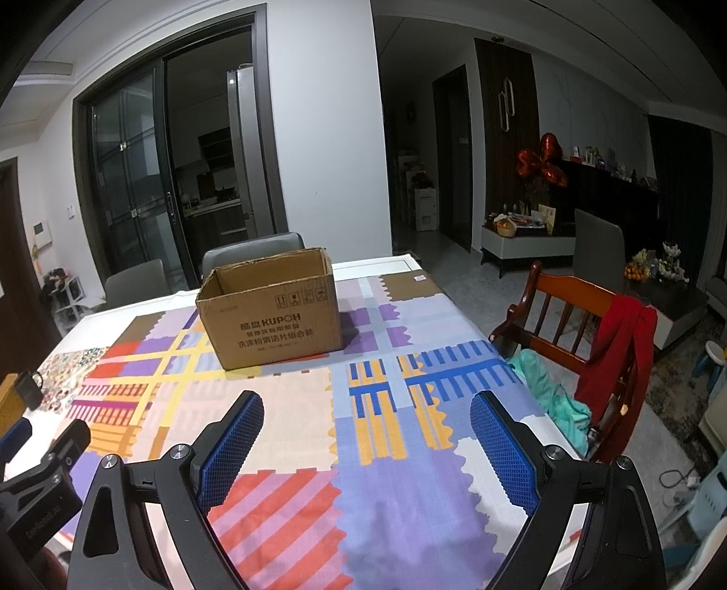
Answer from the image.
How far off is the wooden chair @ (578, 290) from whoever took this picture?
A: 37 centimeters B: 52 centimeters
B
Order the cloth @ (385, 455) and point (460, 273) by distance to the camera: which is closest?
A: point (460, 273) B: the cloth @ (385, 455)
B
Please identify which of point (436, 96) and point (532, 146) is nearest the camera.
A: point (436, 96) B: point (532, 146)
B
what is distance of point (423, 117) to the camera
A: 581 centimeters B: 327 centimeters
B
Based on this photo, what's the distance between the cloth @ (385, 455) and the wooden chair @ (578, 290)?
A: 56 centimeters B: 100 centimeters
A
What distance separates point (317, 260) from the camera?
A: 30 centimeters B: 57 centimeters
B
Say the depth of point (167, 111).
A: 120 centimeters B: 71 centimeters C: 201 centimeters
A
